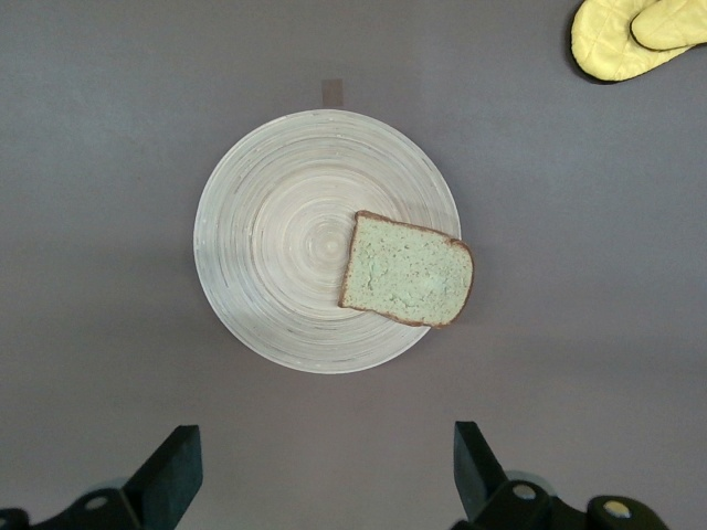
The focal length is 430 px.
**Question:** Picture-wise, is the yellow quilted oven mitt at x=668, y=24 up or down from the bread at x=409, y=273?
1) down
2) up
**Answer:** 2

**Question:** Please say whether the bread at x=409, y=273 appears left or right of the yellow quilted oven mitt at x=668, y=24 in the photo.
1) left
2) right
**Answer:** 1

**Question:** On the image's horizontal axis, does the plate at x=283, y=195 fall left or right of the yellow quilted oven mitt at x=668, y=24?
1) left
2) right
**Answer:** 1

